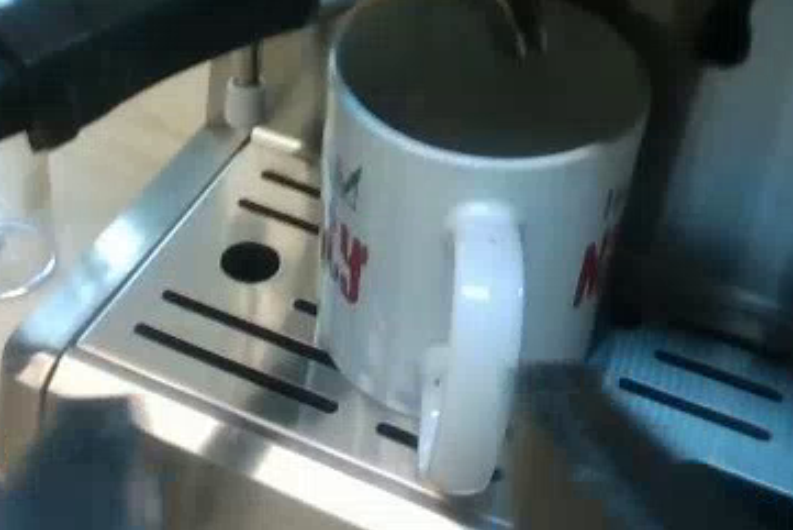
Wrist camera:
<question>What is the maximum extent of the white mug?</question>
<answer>11.1 cm</answer>
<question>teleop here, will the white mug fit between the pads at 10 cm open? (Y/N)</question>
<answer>Y</answer>
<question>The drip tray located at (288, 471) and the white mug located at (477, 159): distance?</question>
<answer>10.5 cm</answer>
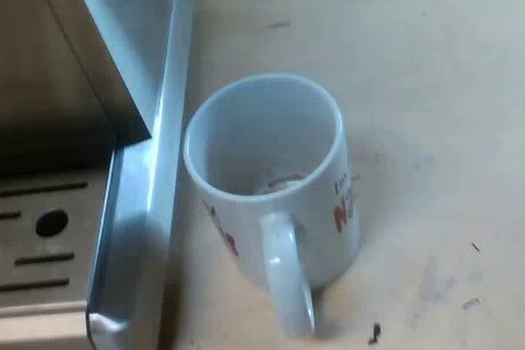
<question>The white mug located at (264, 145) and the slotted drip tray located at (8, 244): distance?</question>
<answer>15.1 cm</answer>
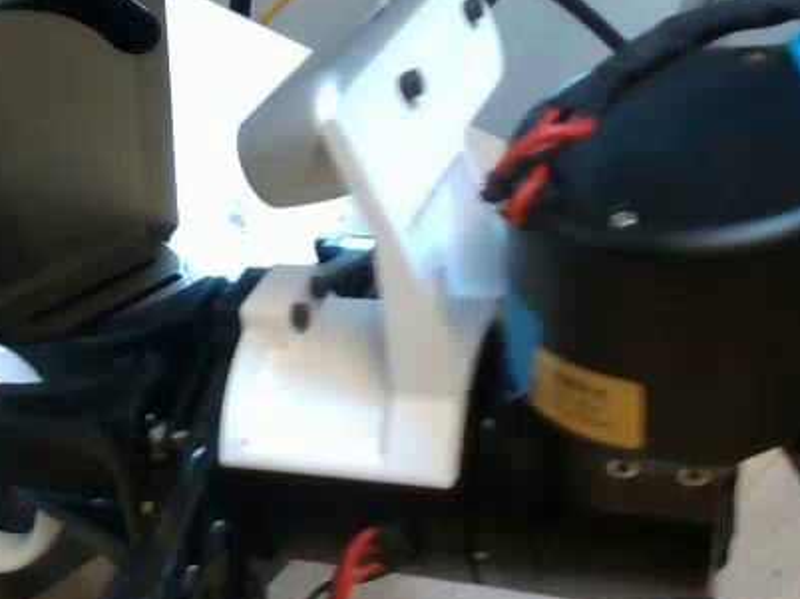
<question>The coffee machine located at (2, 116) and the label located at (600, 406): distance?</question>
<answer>27.6 cm</answer>
